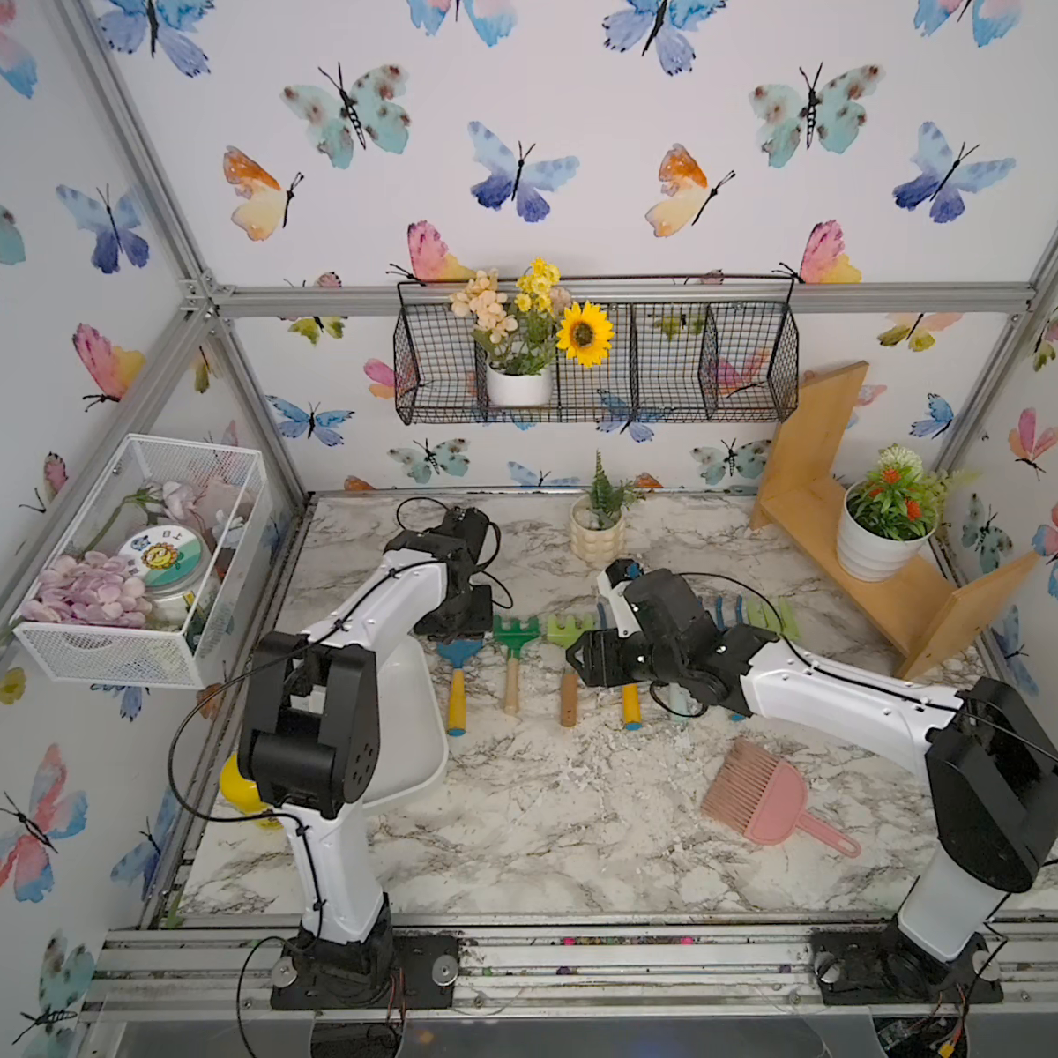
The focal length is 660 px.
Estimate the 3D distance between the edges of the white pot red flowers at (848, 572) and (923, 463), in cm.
18.3
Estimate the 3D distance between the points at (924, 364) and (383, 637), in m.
0.93
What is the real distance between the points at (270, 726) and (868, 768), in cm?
76.4
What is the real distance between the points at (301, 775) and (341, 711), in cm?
6.2
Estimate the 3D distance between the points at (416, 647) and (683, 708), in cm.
39.2
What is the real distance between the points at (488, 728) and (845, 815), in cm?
49.4
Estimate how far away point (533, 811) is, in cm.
87.2
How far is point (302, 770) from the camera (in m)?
0.51
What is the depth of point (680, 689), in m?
0.96
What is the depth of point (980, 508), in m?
1.13
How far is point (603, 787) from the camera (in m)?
0.89
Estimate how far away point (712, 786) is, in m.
0.89
